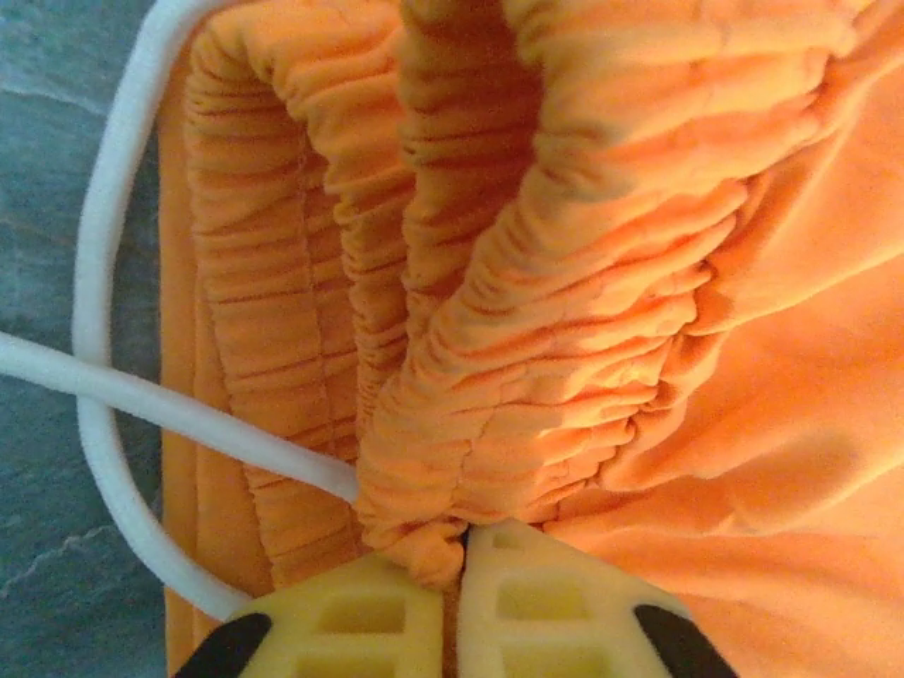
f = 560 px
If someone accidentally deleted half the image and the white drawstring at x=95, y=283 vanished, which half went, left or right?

Left.

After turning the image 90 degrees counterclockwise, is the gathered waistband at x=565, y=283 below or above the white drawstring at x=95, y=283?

Above.

